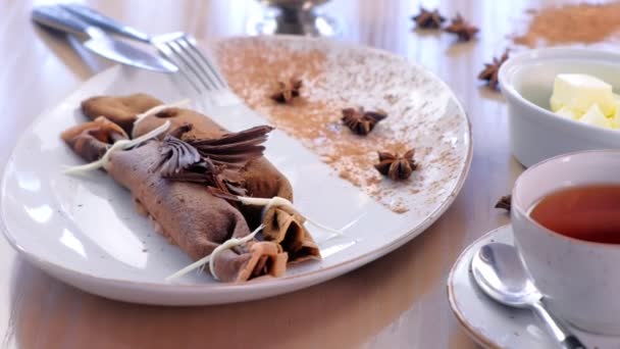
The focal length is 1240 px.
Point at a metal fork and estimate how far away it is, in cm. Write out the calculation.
Position in the image: (165, 47)
Endpoints: (63, 4), (226, 84)
Size in the image = sqrt((226 - 63)^2 + (84 - 4)^2) = 182 px
Physical size ≈ 12.0 cm
Depth = focal length * physical size / size in the image = 1240 * 12.0 / 182 = 81.8 cm
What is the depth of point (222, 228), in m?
0.612
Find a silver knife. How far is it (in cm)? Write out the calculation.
Position in the image: (100, 40)
Endpoints: (33, 9), (176, 70)
Size in the image = sqrt((176 - 33)^2 + (70 - 9)^2) = 155 px
Physical size ≈ 10.5 cm
Depth = focal length * physical size / size in the image = 1240 * 10.5 / 155 = 84.0 cm
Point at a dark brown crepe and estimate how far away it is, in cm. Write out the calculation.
Position in the image: (250, 177)
Endpoints: (127, 97), (319, 254)
Size in the image = sqrt((319 - 127)^2 + (254 - 97)^2) = 248 px
Physical size ≈ 13.1 cm
Depth = focal length * physical size / size in the image = 1240 * 13.1 / 248 = 65.5 cm
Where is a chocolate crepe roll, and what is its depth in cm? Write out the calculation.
Position in the image: (186, 210)
Endpoints: (69, 129), (277, 276)
Size in the image = sqrt((277 - 69)^2 + (276 - 129)^2) = 255 px
Physical size ≈ 12.7 cm
Depth = focal length * physical size / size in the image = 1240 * 12.7 / 255 = 61.8 cm
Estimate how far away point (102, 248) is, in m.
0.624
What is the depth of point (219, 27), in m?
0.938
